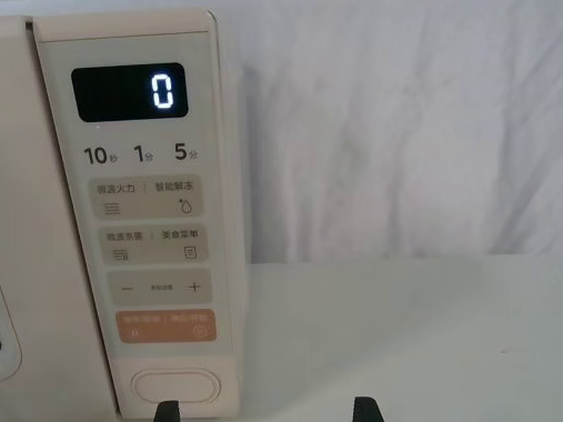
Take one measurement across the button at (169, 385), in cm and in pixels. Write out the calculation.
True size ≈ 5.6 cm
Opposite edges: (132, 385), (220, 385)
Size in pixels = 220 − 132 = 88 px
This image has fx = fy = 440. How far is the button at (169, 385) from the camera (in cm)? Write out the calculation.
Distance = focal length × true size / size in pixels = 440 × 5.6 / 88 = 28.0 cm
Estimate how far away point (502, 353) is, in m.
0.360
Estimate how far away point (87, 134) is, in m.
0.210
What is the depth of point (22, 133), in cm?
21.1
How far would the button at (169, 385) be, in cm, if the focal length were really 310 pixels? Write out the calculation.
Distance = focal length × true size / size in pixels = 310 × 5.6 / 88 = 19.7 cm
